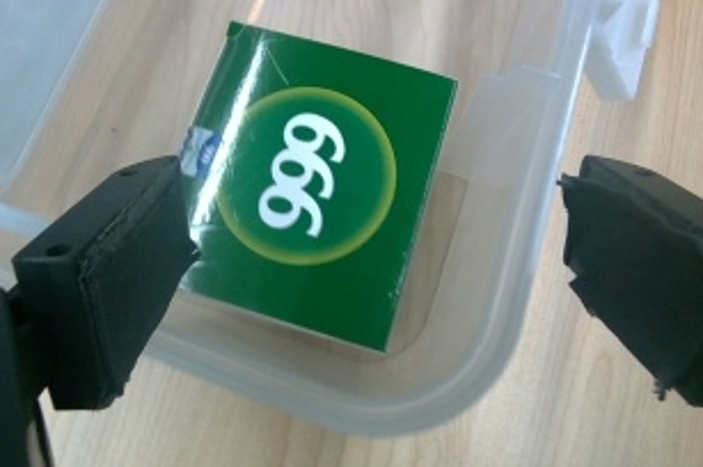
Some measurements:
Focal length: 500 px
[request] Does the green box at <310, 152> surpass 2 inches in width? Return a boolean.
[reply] True
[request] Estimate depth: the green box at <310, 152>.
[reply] 15 centimeters.
